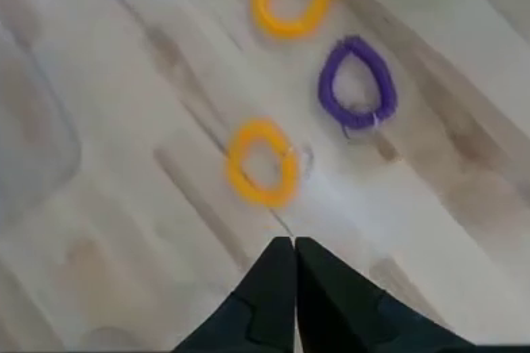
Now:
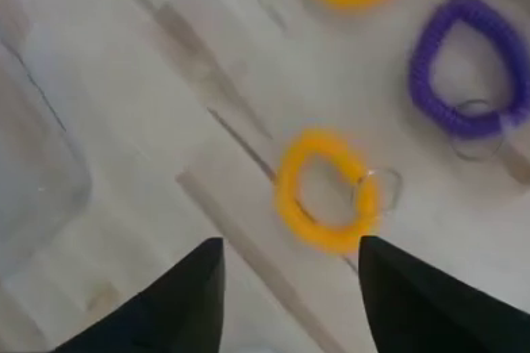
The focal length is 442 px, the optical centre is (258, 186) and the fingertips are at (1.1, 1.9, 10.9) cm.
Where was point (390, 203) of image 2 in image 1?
[305, 173]
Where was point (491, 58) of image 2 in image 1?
[369, 78]
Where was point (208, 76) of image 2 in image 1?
[184, 79]
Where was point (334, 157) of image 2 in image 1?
[269, 140]
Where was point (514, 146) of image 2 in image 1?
[382, 135]
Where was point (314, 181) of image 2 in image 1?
[254, 156]
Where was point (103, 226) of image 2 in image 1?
[87, 191]
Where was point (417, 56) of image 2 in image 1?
[324, 73]
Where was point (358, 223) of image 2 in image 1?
[284, 187]
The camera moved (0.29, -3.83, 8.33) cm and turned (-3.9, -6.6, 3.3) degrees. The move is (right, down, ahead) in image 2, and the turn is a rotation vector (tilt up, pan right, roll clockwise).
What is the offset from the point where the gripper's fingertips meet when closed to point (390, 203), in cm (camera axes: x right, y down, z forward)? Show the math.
In image 1: (305, 173)
Lens distortion: small
With the camera's turn undone = (305, 173) rotated by (3.9, 6.6, -3.3) degrees = (356, 138)
Shift in y = 138 - 203 = -65 px
Pixels from centre = 138 - 186 = -48 px
Depth = (focal length * move down - pixels from centre * move ahead) / shift = (442 * (-3.83) - (-48) * 8.33) / (-65) = (-1692.86 - (-399.84)) / (-65) = -1293.02 / (-65) = 19.9 cm
Right of the camera = (x - centre x) * depth / focal length = (390 - 258) * 19.9 / 442 = 5.9 cm
Down from the camera = (y - centre y) * depth / focal length = (203 - 186) * 19.9 / 442 = 0.8 cm
Offset = (right, down, depth) - fingertips = (5.9, 0.8, 19.9) - (1.1, 1.9, 10.9) = (4.8, -1.1, 9.0) cm
Between the fingers? no
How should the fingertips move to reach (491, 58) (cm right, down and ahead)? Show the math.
In image 1: (369, 78)
Lens distortion: small
With the camera's turn undone = (369, 78) rotated by (3.9, 6.6, -3.3) degrees = (420, 33)
Shift in x = 420 - 491 = -71 px
Pixels from centre = 420 - 258 = 162 px
Depth = (focal length * move right - pixels from centre * move ahead) / shift = (442 * 0.29 - 162 * 8.33) / (-71) = (128.18 - 1349.46) / (-71) = -1221.28 / (-71) = 17.2 cm
Right of the camera = (x - centre x) * depth / focal length = (491 - 258) * 17.2 / 442 = 9.1 cm
Down from the camera = (y - centre y) * depth / focal length = (58 - 186) * 17.2 / 442 = -5.0 cm
Offset = (right, down, depth) - fingertips = (9.1, -5.0, 17.2) - (1.1, 1.9, 10.9) = (8.0, -6.9, 6.3) cm
Between the fingers? no
